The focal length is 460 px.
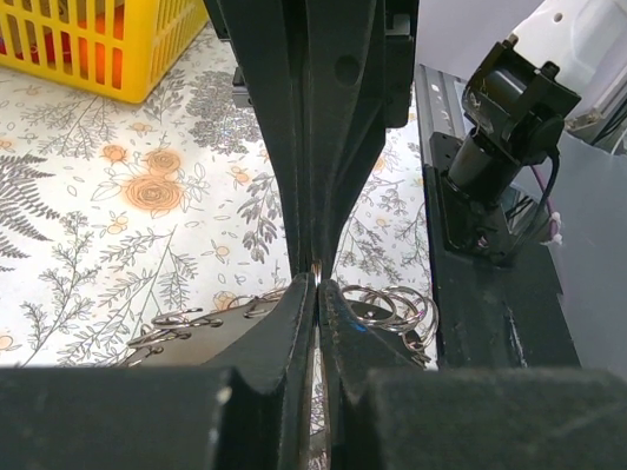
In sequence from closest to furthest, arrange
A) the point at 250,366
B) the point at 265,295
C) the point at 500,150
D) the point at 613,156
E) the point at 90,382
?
the point at 90,382
the point at 250,366
the point at 265,295
the point at 500,150
the point at 613,156

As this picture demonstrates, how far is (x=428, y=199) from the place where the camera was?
45.8 centimetres

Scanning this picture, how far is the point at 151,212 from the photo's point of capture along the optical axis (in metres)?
0.349

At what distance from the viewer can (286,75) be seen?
0.139 m

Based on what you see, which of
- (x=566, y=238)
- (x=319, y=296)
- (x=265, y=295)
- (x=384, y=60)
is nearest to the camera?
(x=319, y=296)

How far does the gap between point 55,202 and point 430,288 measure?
0.291 metres

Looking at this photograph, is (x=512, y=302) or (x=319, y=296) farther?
(x=512, y=302)

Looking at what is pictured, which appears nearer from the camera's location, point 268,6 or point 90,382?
point 90,382

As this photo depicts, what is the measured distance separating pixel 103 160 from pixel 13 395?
379 mm

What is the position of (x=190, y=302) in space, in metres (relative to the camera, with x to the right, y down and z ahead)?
(-0.081, 0.044, 0.305)

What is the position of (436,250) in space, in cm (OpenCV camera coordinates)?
(11.0, 1.4, 41.0)

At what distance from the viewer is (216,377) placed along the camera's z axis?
34mm

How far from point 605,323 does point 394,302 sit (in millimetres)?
207

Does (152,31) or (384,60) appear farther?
(152,31)

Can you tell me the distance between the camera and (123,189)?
1.174ft

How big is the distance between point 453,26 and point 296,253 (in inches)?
24.16

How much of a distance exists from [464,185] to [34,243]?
1.223 feet

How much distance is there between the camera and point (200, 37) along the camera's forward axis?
1.874 feet

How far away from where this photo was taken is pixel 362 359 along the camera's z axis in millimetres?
82

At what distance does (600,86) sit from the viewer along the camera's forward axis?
2.178ft

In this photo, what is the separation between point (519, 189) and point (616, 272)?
132 mm

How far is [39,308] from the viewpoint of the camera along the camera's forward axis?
0.897 ft

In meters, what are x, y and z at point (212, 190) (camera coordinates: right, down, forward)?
(-0.083, -0.037, 0.384)
